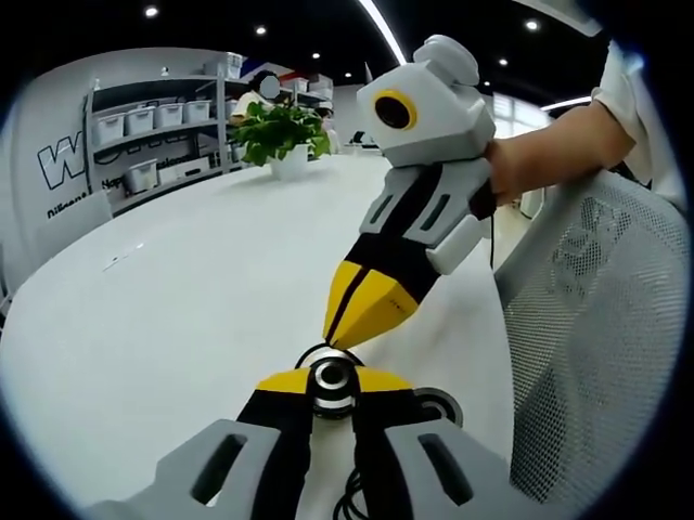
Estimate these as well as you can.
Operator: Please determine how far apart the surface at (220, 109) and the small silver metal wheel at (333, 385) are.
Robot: Around 275.7cm.
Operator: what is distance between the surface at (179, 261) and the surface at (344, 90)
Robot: Around 608.0cm.
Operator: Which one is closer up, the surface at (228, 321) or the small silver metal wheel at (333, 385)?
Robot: The small silver metal wheel at (333, 385).
